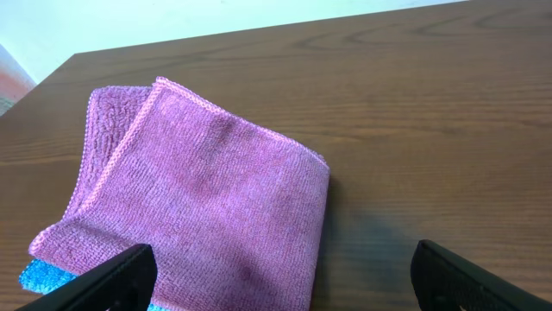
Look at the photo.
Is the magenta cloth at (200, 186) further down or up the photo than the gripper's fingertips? Up.
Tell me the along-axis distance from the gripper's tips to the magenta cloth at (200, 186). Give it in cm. Approx. 7.6 cm.
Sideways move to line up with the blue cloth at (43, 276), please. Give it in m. 0.142 m to the left.
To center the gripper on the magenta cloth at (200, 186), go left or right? Left.
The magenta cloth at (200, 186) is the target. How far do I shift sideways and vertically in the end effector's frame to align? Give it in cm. 4.7 cm to the left; 2.0 cm down.
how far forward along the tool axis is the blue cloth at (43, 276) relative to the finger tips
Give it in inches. Approx. 1.9 in.
